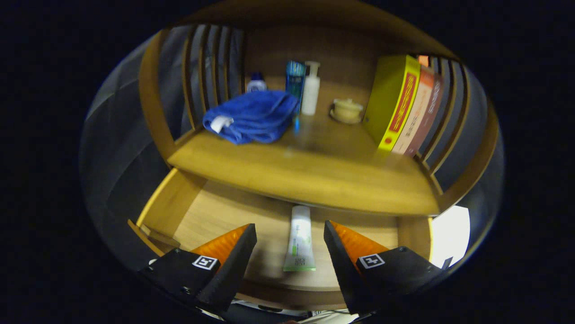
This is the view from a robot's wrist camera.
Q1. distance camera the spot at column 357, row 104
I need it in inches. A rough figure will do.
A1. I'd say 15 in.

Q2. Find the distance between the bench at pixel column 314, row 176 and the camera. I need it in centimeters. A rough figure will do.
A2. Looks like 23 cm.

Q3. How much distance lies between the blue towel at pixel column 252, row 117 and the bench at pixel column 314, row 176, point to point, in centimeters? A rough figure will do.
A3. Best guess: 17 cm.

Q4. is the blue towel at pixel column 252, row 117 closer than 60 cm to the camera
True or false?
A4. True

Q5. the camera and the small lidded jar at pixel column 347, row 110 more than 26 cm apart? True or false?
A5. True

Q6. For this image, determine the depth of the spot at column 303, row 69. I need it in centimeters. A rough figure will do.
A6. Somewhere near 30 cm.

